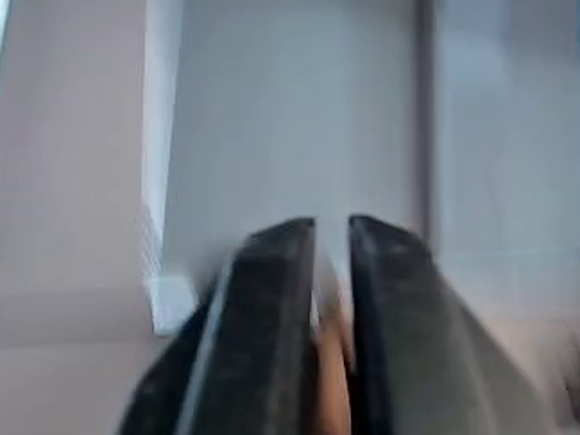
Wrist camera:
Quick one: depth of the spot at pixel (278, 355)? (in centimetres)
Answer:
6.2 centimeters
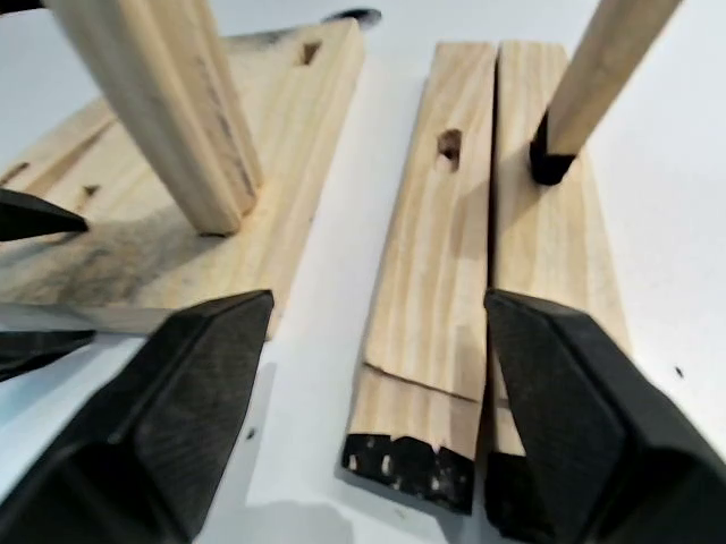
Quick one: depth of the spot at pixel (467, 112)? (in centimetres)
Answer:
17.2 centimeters
